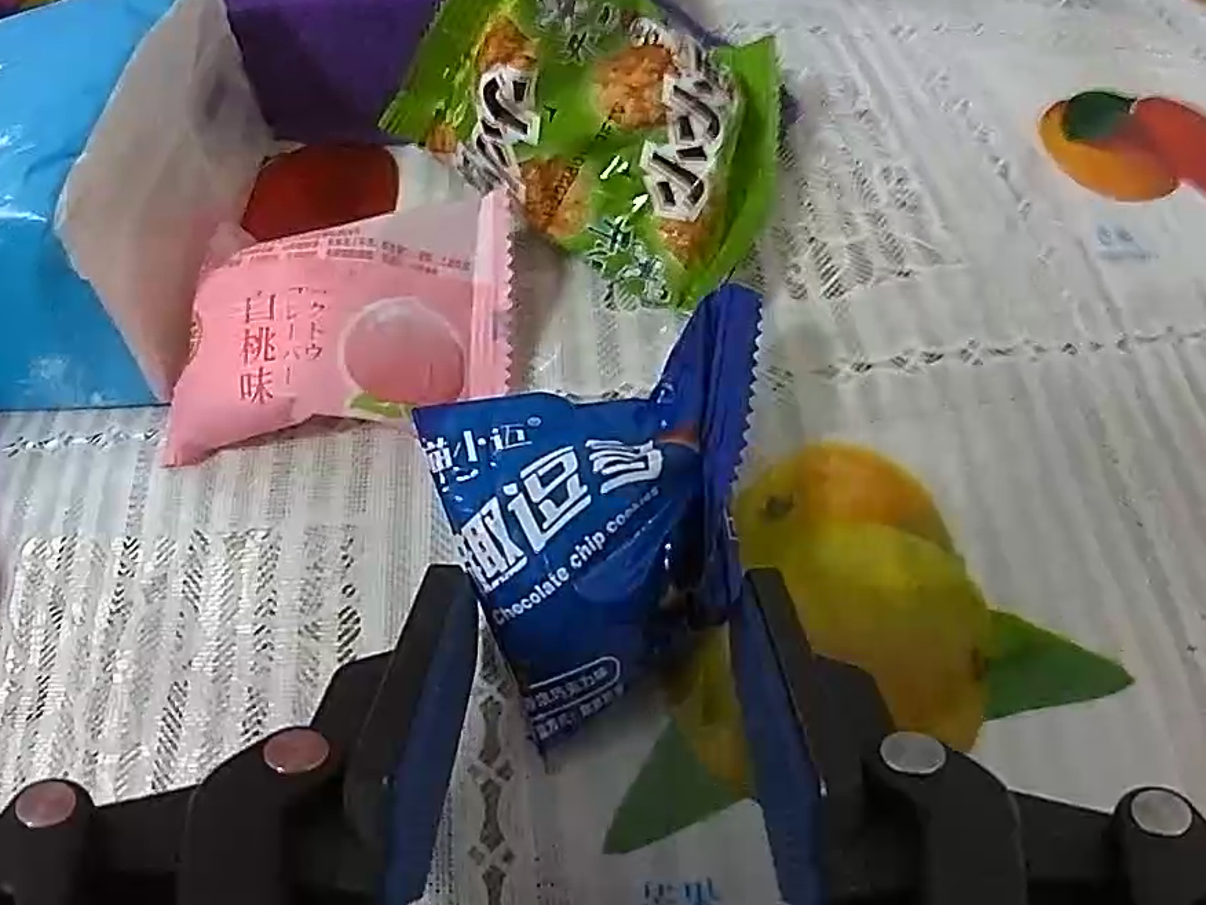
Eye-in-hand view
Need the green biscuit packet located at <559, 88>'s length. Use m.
I'd guess 0.077 meters.
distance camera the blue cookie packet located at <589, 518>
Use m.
It's roughly 0.108 meters from the lens.
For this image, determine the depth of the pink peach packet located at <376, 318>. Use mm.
It's 146 millimeters away.
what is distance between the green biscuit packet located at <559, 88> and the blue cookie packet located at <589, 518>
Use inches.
approx 3.3 inches
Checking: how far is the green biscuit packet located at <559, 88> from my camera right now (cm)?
I'd estimate 15.2 centimeters.
